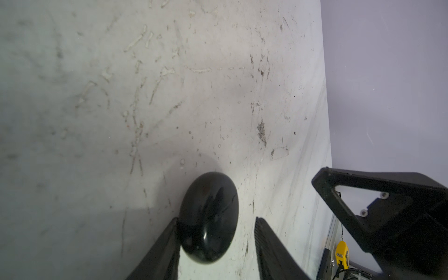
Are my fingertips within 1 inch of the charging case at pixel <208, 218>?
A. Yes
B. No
A.

